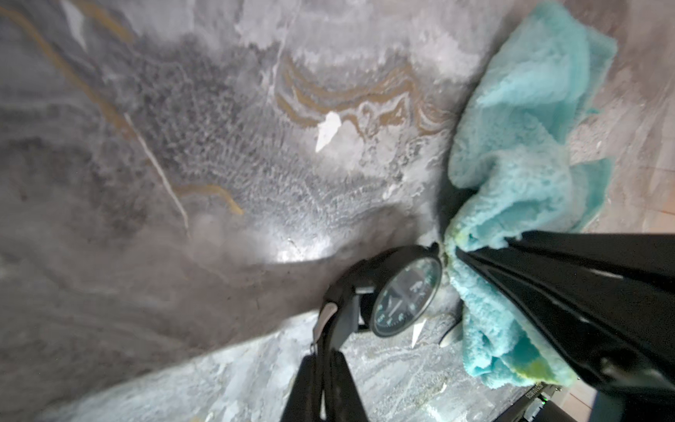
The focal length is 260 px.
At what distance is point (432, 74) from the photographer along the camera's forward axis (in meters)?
0.101

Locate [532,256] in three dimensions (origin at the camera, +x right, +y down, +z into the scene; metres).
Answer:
(0.078, 0.017, 0.109)

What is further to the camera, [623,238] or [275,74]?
[623,238]

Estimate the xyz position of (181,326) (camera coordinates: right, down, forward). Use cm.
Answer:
(-5.0, 3.5, 8.0)

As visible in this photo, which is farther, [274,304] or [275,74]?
[274,304]

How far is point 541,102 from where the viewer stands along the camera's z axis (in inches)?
4.78

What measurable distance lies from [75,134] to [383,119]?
0.086 metres

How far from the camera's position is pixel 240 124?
7.1 centimetres

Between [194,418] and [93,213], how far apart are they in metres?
0.081

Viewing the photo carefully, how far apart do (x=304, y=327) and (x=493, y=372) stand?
0.125 meters

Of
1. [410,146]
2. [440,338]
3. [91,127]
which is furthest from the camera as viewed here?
[440,338]

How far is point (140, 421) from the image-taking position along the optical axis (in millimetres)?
83

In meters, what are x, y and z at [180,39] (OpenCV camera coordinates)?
(-0.036, -0.037, 0.058)

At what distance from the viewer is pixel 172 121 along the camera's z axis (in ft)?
0.204

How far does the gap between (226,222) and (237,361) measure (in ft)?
0.177

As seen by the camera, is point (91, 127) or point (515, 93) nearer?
point (91, 127)

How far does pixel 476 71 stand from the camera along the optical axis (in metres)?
0.113

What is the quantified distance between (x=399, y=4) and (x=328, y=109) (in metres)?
0.038

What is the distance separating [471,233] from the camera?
0.119 m

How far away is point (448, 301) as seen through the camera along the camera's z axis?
0.550 feet

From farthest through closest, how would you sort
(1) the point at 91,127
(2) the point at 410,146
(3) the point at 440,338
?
(3) the point at 440,338
(2) the point at 410,146
(1) the point at 91,127

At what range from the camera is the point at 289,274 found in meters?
0.096

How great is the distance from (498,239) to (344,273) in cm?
6.9
